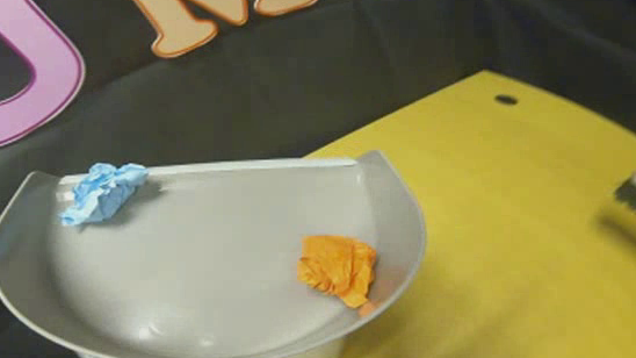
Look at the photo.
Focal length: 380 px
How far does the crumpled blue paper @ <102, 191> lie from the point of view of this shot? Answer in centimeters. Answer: around 15.8 centimeters
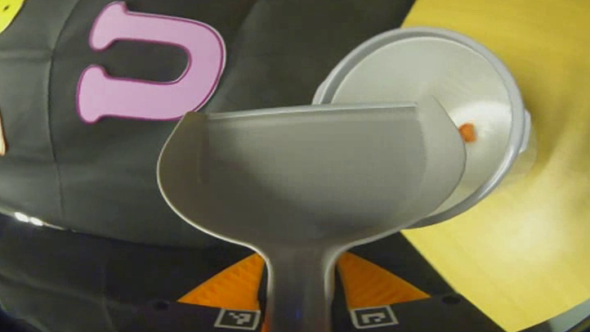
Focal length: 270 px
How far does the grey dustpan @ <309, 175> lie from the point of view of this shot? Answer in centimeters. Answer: around 16.6 centimeters
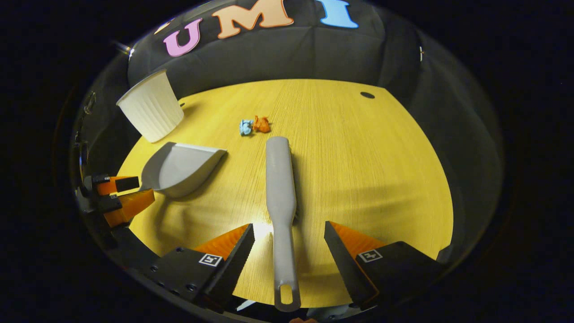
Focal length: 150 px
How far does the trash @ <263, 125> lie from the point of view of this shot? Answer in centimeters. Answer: around 32.4 centimeters
